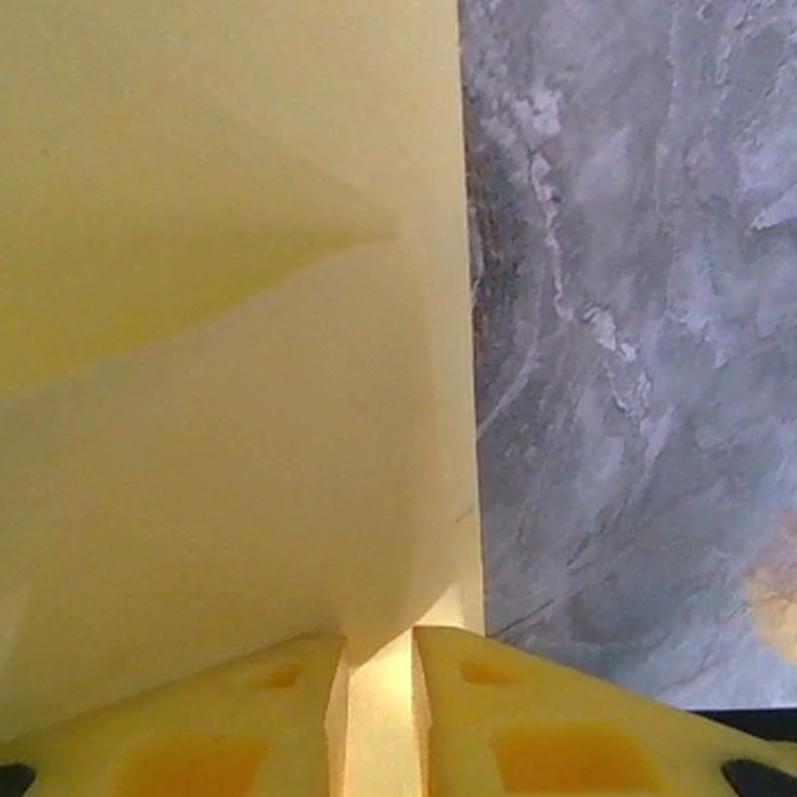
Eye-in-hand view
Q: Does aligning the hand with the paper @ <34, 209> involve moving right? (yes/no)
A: no
